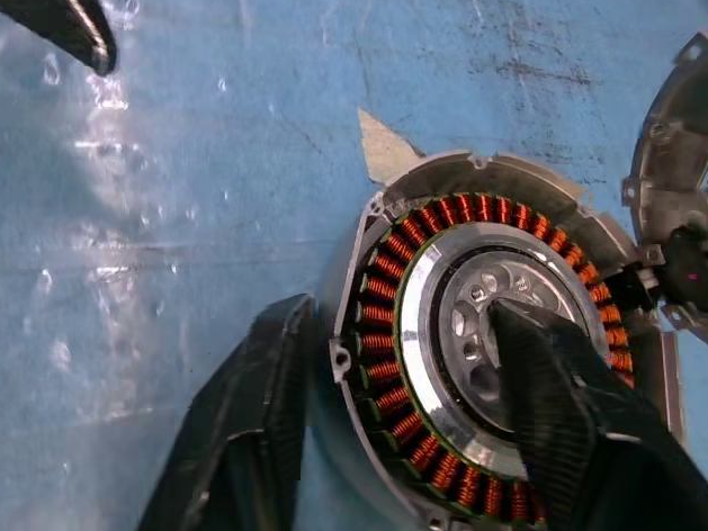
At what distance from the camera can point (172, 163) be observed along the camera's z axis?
10.9 cm

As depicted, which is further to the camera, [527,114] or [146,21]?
[527,114]

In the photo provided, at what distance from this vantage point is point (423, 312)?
0.099 meters

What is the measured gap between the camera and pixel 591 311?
11.2 centimetres

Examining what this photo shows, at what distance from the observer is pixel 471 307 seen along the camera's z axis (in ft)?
0.338

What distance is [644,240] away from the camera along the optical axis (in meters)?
0.118

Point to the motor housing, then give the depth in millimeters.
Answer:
(445, 332), 99 millimeters

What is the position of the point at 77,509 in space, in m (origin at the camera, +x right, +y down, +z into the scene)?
(-0.049, 0.044, 0.078)

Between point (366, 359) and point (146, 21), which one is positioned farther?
point (146, 21)

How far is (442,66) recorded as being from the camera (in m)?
0.163

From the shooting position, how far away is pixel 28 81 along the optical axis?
4.10 inches

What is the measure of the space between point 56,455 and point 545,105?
0.192m

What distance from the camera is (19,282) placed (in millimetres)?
88

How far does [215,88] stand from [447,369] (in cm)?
9.6

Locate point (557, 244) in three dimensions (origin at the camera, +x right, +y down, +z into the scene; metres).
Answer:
(0.055, -0.005, 0.119)

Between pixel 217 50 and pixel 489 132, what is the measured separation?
9.5cm

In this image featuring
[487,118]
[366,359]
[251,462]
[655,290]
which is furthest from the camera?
[487,118]

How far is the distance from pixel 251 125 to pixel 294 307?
58 millimetres
